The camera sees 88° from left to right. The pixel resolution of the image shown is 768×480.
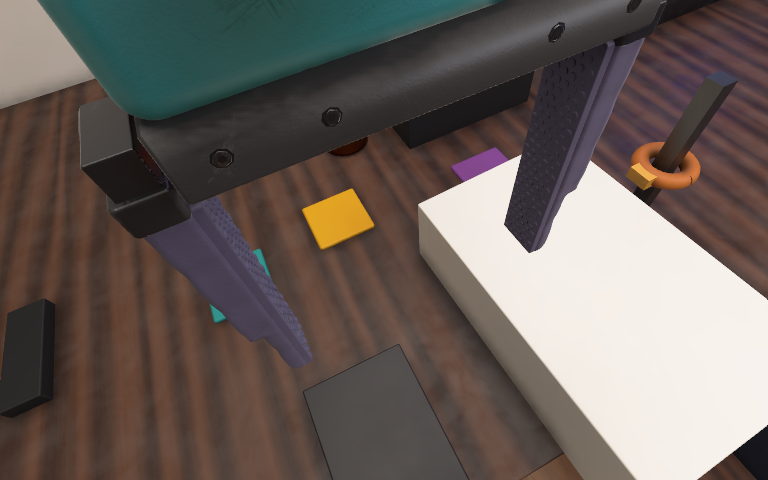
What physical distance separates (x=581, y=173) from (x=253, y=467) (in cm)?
44.5

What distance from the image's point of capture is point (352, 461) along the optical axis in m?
0.394

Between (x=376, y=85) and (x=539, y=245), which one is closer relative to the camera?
(x=376, y=85)

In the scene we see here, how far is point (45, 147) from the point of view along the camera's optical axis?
0.803 metres

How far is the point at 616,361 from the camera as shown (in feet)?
1.174

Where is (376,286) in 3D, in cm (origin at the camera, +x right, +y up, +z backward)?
(-1.0, -6.4, -55.0)

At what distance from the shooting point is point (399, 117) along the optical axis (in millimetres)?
93

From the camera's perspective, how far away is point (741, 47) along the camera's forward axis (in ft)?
2.547

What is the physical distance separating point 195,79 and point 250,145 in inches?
0.67

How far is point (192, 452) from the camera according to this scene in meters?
0.450

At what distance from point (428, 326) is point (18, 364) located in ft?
1.730

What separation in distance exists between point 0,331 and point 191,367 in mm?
307

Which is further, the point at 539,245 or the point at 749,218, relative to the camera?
the point at 749,218

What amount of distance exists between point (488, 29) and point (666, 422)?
375mm

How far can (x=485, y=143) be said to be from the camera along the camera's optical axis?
691 millimetres

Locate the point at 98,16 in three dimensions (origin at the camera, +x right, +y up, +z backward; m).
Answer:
(-0.039, 0.031, -0.055)

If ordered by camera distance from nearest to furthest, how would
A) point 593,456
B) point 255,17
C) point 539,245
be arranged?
point 255,17 → point 539,245 → point 593,456

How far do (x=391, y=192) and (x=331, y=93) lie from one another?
568 mm

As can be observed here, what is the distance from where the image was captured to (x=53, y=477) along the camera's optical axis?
449 mm

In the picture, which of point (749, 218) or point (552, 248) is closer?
point (552, 248)

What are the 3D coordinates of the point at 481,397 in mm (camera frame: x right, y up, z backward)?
(112, -180, -455)

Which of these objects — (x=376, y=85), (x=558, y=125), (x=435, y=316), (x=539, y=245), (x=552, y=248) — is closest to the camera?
(x=376, y=85)

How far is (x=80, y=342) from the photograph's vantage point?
21.39 inches
